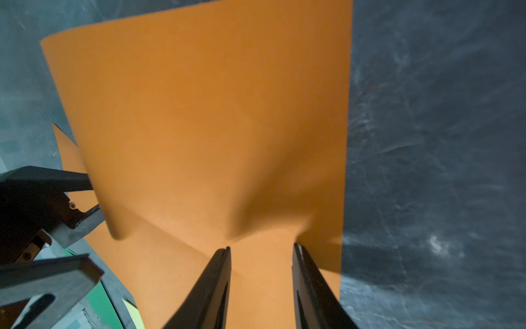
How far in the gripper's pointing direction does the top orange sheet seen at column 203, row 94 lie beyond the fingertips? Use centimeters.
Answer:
2.5 centimeters
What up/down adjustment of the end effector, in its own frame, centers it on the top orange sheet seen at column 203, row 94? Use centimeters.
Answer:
7.5 centimeters up
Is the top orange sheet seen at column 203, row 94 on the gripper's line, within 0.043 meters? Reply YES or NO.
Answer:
NO
